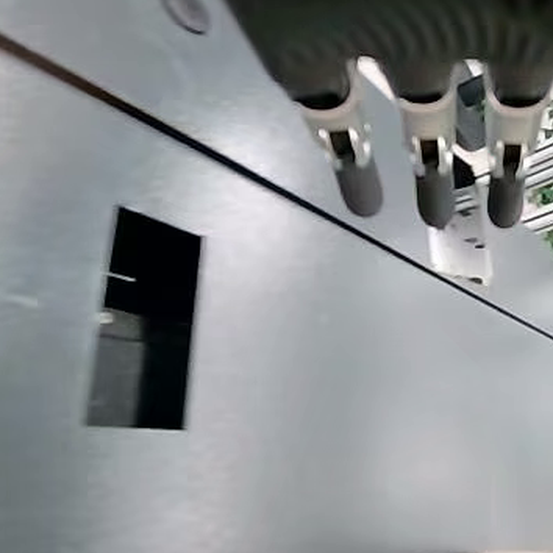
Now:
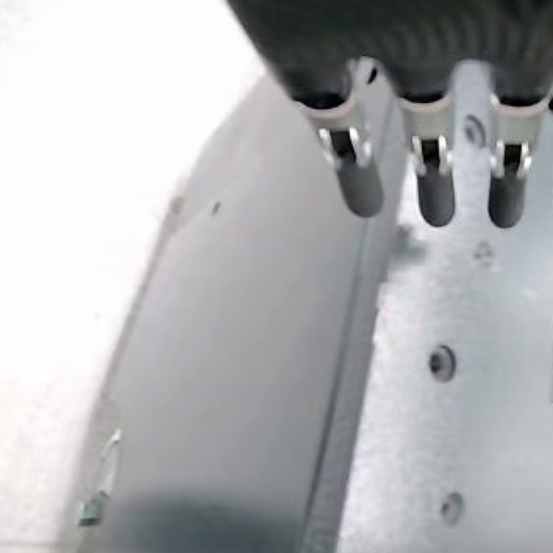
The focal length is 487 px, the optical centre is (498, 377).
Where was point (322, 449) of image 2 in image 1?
out of view
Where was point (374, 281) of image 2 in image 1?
out of view
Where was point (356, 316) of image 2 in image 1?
out of view
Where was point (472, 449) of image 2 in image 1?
out of view
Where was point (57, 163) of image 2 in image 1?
out of view
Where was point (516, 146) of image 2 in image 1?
on the gripper
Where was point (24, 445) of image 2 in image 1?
out of view
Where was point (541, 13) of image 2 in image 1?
on the gripper
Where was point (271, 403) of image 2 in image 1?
out of view
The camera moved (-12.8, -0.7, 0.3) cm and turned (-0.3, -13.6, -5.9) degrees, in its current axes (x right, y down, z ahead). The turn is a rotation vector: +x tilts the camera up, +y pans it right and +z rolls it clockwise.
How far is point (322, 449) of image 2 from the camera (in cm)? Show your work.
In image 1: out of view, so can't triangulate
Depth ≈ 15.9 cm
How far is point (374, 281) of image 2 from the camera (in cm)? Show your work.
In image 1: out of view, so can't triangulate
Depth ≈ 16.9 cm
